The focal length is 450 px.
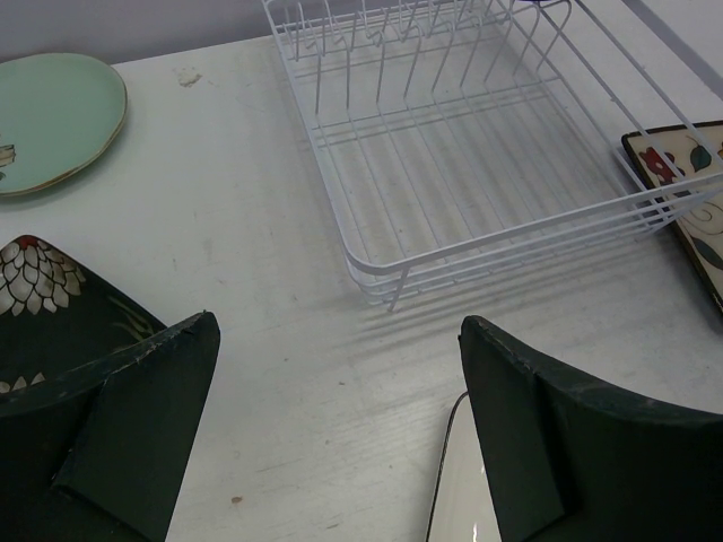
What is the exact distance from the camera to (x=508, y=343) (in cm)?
11.3

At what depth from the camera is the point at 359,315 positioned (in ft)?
1.18

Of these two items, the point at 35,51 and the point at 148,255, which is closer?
the point at 148,255

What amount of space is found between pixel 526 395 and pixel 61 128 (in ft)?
1.73

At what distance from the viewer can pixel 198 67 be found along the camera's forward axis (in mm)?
506

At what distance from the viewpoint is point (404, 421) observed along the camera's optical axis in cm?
32.0

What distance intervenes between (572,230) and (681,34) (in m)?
0.41

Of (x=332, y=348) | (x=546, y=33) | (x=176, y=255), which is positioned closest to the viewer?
(x=332, y=348)

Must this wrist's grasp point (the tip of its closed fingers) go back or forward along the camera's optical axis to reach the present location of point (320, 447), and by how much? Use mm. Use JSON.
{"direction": "forward", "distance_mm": 163}

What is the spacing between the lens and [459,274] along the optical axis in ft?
1.23

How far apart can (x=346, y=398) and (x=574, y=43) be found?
1.629ft

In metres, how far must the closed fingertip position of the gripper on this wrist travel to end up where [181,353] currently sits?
0.05

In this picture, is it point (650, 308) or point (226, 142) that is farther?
point (226, 142)

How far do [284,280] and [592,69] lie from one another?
39.3cm

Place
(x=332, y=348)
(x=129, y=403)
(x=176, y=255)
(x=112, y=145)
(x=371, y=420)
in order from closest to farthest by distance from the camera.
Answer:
(x=129, y=403), (x=371, y=420), (x=332, y=348), (x=176, y=255), (x=112, y=145)

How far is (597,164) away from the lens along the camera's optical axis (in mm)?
434

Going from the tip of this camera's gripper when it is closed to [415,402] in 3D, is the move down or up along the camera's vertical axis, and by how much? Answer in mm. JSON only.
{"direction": "down", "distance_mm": 77}

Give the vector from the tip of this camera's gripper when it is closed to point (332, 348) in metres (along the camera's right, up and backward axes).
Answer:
(-0.011, -0.040, -0.197)

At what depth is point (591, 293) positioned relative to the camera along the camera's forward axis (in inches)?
14.48

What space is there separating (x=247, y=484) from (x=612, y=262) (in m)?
0.34

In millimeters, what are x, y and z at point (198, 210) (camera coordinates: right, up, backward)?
(-144, 60, -410)

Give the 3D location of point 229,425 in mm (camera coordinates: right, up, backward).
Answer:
(-89, -108, -320)

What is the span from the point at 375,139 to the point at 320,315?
0.20 meters

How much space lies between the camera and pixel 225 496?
11.73 inches

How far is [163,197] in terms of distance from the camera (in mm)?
417

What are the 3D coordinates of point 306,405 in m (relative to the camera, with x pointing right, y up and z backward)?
(-0.034, -0.096, -0.326)

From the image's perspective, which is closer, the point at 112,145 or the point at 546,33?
the point at 112,145
